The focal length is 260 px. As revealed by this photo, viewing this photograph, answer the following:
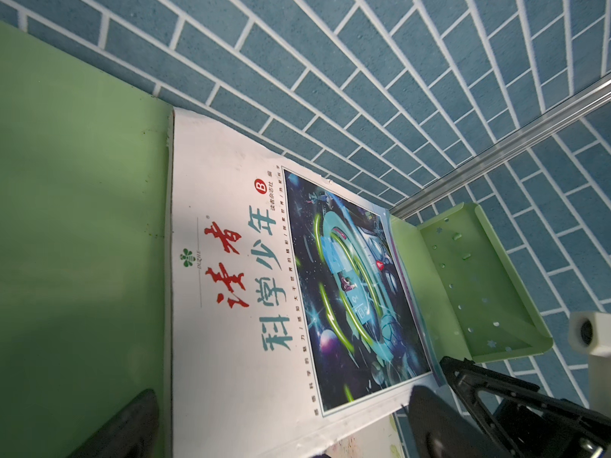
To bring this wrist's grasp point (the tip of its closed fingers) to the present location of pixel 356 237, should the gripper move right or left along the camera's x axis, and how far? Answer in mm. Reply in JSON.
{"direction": "right", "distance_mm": 55}

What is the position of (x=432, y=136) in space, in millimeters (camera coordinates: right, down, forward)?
(249, -169, 550)

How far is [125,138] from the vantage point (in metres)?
0.138

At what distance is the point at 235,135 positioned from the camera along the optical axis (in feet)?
0.602

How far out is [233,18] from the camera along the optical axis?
0.292m

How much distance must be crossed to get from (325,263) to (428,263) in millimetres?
270

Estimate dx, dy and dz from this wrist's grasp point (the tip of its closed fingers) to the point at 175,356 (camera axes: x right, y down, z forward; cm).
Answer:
(-4.4, -1.0, 0.8)

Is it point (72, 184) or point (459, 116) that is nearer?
point (72, 184)

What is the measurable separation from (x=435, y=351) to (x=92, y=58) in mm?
491

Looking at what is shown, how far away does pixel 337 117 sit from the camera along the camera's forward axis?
443 mm

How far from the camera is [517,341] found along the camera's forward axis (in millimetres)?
337

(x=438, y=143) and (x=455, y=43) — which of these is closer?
(x=455, y=43)

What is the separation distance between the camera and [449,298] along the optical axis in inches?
15.72

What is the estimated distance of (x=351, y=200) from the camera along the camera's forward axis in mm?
269

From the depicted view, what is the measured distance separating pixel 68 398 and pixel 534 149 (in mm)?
797

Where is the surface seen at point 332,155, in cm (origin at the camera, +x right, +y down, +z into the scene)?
(4.8, -13.0, 51.6)

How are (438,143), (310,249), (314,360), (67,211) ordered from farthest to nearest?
(438,143) → (310,249) → (314,360) → (67,211)

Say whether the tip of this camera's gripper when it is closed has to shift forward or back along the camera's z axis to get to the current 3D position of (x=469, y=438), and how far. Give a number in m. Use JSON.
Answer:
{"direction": "back", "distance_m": 0.019}

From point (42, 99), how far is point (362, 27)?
13.37 inches

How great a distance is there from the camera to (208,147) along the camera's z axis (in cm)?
16.1

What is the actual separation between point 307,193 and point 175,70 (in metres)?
0.244

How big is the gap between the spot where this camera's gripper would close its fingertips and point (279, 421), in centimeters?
3.8

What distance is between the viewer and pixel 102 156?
0.412 ft

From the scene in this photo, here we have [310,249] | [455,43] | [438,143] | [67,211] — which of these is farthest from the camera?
[438,143]

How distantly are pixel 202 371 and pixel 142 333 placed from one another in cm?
3.1

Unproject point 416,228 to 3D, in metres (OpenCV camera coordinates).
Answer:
(0.180, 0.001, 0.438)

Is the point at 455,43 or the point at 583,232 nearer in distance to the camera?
the point at 455,43
